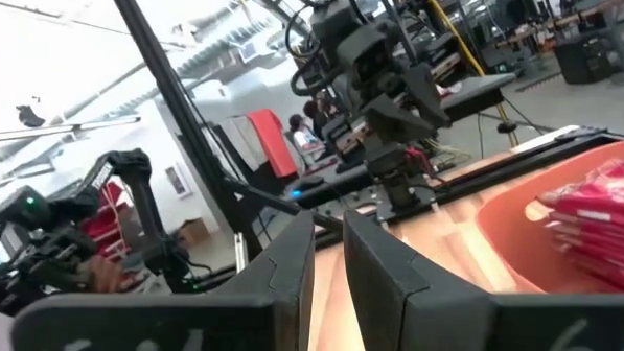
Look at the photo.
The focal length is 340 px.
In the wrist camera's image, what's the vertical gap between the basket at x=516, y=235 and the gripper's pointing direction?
down by 4.9 inches

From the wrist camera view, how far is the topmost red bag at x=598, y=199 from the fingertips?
about 10.4 inches

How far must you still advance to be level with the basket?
about 7.4 inches

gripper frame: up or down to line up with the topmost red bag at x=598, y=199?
down

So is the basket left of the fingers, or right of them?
right

